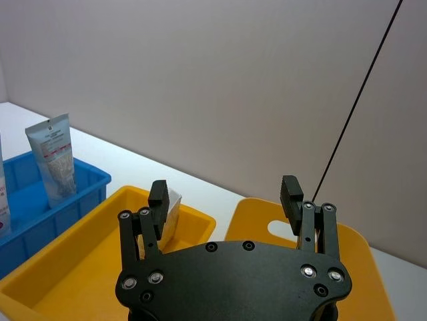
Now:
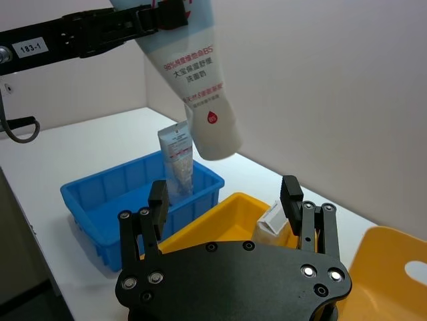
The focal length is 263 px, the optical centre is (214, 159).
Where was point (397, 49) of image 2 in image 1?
[251, 53]
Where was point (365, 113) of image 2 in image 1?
[233, 105]
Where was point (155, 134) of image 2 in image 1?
[21, 133]
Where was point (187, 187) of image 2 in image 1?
[69, 187]
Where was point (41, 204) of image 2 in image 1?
out of view
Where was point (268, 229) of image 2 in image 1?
hidden
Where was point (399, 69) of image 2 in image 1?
[254, 69]
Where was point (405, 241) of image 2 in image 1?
[265, 205]
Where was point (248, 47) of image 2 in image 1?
[125, 40]
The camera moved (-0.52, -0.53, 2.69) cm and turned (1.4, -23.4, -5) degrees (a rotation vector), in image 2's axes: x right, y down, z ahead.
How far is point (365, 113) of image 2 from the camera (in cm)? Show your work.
Match in image 1: (233, 105)
Lens distortion: small
With the camera's turn undone = (233, 105) rotated by (-1.4, 23.4, 5) degrees = (356, 112)
Shift in x = 356 − 365 = -9 px, too small to triangulate
Estimated depth ≈ 47.4 cm
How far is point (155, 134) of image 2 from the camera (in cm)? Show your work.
Match in image 1: (21, 133)
Lens distortion: small
With the camera's turn undone = (21, 133) rotated by (-1.4, 23.4, 5) degrees = (156, 134)
Shift in x = 156 − 155 = 1 px, too small to triangulate
Estimated depth ≈ 80.9 cm
